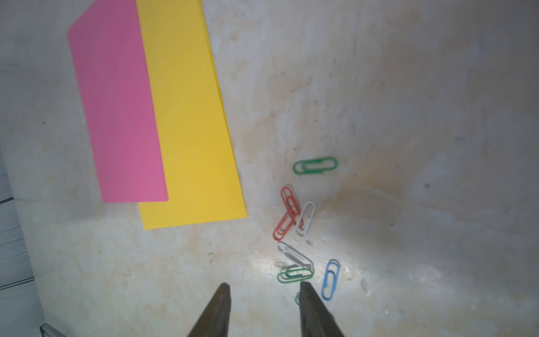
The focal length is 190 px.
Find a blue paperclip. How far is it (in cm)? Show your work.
Location: (334, 261)
Edges: (326, 300), (334, 259)
Size in pixels = √((334 - 326)² + (300 - 259)²) = 42 px
True size ≈ 2.9 cm
Distance from the camera = focal length · true size / size in pixels = 190 · 2.9 / 42 = 13.1 cm
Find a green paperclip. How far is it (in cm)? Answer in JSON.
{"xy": [309, 162], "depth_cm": 11.9}
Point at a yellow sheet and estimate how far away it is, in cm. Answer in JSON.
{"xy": [199, 163], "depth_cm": 16.3}
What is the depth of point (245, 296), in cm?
16.2
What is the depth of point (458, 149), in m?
0.087
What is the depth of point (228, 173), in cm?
15.0
